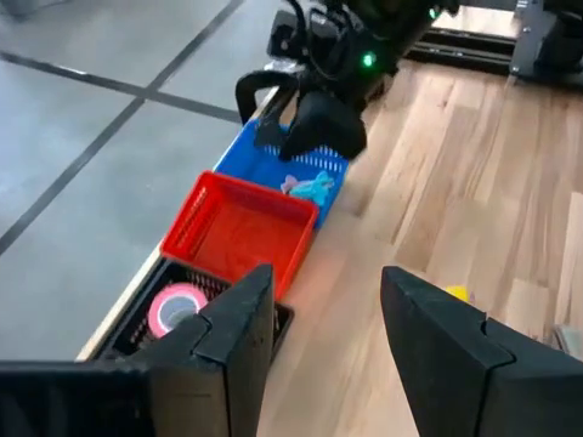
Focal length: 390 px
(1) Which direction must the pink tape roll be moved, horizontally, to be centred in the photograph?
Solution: right
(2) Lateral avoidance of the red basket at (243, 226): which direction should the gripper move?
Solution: right
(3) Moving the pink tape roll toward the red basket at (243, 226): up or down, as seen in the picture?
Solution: up
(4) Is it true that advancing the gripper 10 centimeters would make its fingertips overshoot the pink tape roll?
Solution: No
